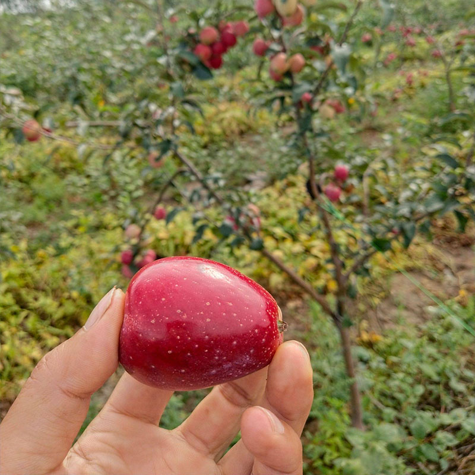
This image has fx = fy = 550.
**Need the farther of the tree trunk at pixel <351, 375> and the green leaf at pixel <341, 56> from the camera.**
The tree trunk

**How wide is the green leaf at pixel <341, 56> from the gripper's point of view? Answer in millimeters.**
45 mm

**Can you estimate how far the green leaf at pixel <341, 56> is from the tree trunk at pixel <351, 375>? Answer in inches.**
45.0 in

